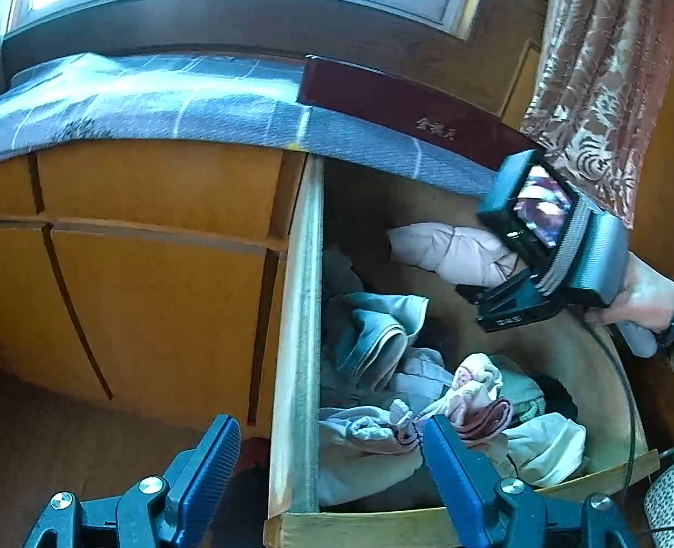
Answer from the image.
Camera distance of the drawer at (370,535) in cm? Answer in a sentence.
Relative to the camera, the drawer at (370,535) sits at a depth of 9 cm.
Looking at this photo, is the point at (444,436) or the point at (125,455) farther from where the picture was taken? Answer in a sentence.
Of the two, the point at (444,436) and the point at (125,455), the farther is the point at (125,455).
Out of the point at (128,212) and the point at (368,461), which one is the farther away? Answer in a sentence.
Of the pair the point at (128,212) and the point at (368,461), the one farther out is the point at (128,212).
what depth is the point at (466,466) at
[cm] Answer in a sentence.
The distance from the camera to the point at (466,466) comes out to 7 cm.
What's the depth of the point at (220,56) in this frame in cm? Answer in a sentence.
The camera is separated from the point at (220,56) by 55 cm.
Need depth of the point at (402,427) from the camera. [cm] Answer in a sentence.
The distance from the camera to the point at (402,427) comes out to 17 cm.
